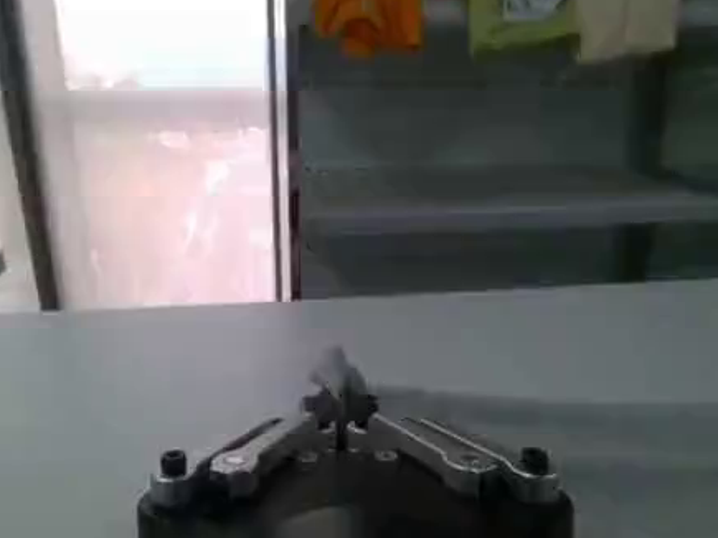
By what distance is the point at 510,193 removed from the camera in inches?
45.90

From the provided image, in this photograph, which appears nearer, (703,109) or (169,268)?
(703,109)

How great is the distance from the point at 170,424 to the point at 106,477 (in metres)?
0.049

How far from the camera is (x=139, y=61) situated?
4.474ft

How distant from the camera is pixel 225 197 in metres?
1.512

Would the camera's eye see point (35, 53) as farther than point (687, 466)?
Yes

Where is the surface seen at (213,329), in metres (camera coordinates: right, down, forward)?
(-0.116, 0.048, 0.423)

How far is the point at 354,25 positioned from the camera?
2.891ft

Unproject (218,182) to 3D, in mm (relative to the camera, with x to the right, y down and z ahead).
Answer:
(-396, -244, 1495)

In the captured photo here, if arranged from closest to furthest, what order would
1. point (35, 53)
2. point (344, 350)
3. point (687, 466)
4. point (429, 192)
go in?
point (687, 466) < point (344, 350) < point (429, 192) < point (35, 53)

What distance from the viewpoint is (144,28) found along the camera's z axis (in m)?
1.339

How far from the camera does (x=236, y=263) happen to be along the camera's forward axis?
1581 mm

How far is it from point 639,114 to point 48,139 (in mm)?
1553

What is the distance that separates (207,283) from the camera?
1.595 metres

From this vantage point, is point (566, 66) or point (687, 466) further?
point (566, 66)

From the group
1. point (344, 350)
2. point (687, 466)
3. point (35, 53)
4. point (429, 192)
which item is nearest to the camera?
point (687, 466)

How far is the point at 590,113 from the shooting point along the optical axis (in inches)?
56.34

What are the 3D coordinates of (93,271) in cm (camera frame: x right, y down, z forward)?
(-79.3, 0.8, 154.5)

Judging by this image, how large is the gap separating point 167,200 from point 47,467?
1.318m

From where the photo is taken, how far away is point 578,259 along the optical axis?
1.532m

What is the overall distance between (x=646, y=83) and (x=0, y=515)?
157.4cm

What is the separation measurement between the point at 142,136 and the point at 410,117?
719 millimetres

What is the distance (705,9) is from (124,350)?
1.136 meters
